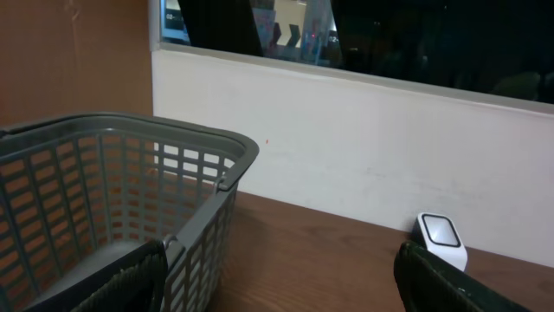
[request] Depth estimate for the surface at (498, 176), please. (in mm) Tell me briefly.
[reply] Looks like 659 millimetres.
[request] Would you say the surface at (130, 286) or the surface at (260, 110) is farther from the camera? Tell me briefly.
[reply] The surface at (260, 110) is farther.
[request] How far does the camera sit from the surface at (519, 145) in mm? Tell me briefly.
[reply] 629 millimetres from the camera.
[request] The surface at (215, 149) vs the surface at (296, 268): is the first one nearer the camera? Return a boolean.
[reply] True
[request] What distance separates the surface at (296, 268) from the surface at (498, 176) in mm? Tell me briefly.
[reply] Roughly 524 millimetres.
